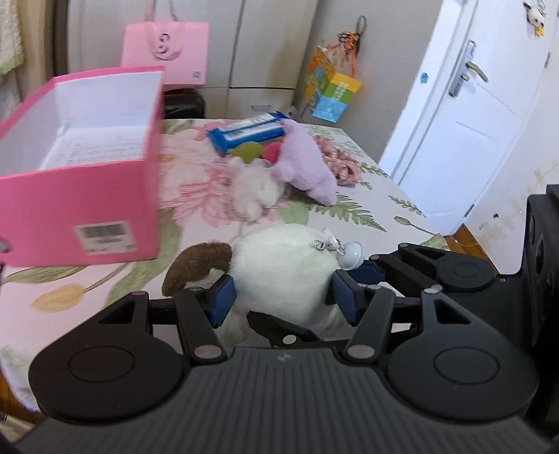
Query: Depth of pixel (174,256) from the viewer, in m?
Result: Roughly 0.232m
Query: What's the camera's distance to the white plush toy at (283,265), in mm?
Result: Roughly 142mm
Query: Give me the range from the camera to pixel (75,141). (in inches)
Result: Roughly 12.2in
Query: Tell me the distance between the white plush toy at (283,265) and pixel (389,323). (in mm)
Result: Roughly 76mm
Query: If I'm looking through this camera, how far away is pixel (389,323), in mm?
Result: Roughly 73mm
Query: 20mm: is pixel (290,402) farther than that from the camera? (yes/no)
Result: Yes
